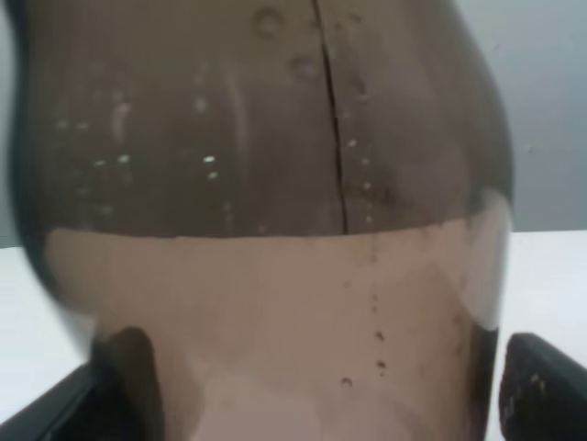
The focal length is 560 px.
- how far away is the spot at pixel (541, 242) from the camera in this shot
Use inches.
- It's 11.6 inches away.
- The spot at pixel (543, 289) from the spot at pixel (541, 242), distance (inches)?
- 1.5 inches
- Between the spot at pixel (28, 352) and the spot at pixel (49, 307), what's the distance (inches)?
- Roughly 1.3 inches in a straight line.
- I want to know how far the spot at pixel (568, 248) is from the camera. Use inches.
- About 11.3 inches from the camera.
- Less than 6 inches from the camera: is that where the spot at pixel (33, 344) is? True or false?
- false
